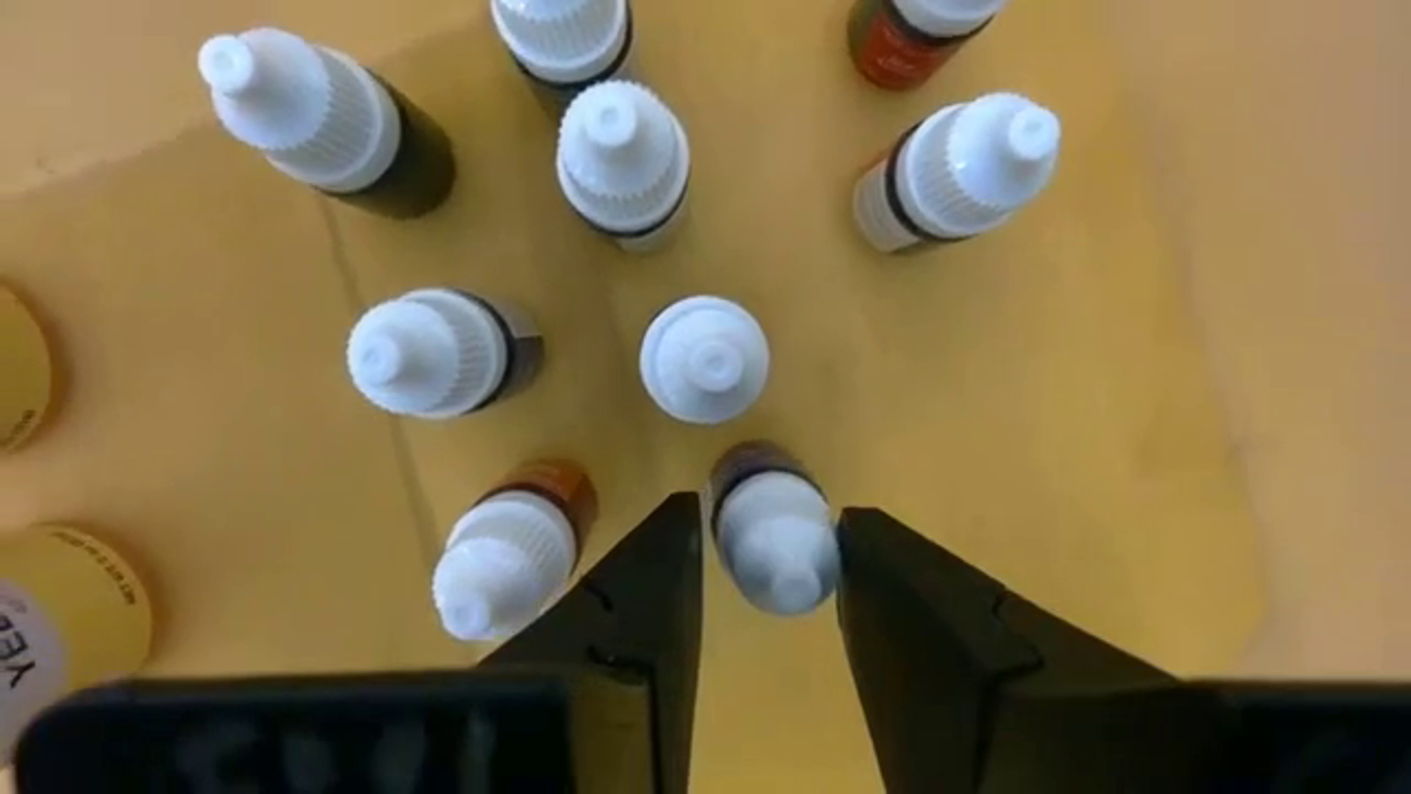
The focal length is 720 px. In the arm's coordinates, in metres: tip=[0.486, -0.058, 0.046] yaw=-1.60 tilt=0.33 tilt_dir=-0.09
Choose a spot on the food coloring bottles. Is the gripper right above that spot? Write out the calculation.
Food coloring bottles: pixel (706, 360)
Where the gripper would land: (777, 528)
Gap right in the image ~ -0.011 m
Gap up in the image ~ 0.026 m
Image right, in the arm's axes = (cos(yaw), sin(yaw)) = (cos(-1.60), sin(-1.60)) = (-0.029, -1.000)
Image up, in the arm's axes = (-sin(yaw), cos(yaw)) = (1.000, -0.029)
Move = gap right * image right + gap up * image up = -0.011 * (-0.029, -1.000) + 0.026 * (1.000, -0.029) = (0.026, 0.010) m
New position = tip + move = (0.486, -0.058) + (0.026, 0.010) = (0.512, -0.048) m
Distance to move = sqrt(0.026**2 + 0.010**2) = 0.028 m
Lined up (within 0.02 m)? 0.028 >= 0.02, so no
